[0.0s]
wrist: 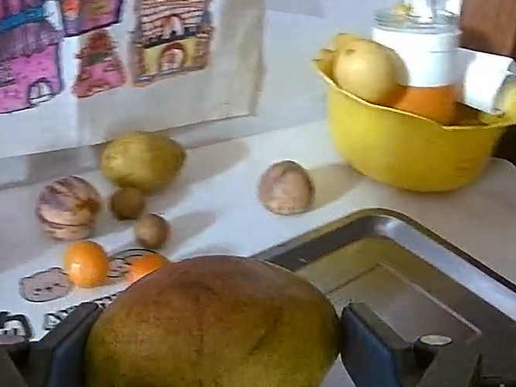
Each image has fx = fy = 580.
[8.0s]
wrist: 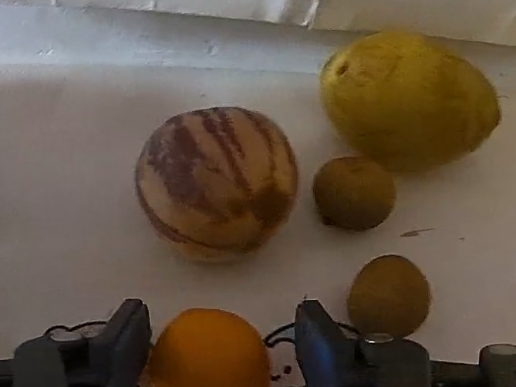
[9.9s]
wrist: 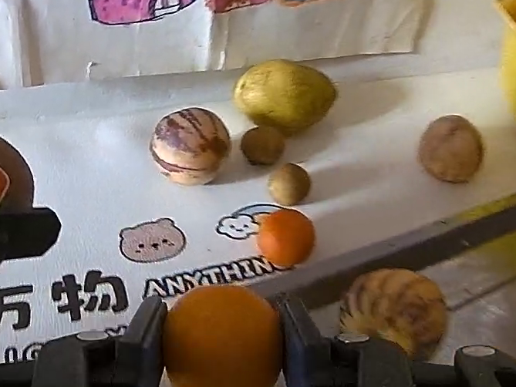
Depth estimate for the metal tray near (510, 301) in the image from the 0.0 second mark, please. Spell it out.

Forty centimetres.

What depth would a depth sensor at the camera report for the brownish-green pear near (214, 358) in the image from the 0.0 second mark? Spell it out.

Eleven centimetres.

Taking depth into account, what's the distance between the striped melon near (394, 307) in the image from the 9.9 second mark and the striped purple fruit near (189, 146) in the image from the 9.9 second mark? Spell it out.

Sixteen centimetres.

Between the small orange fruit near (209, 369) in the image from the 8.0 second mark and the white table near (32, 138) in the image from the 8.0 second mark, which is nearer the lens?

The small orange fruit.

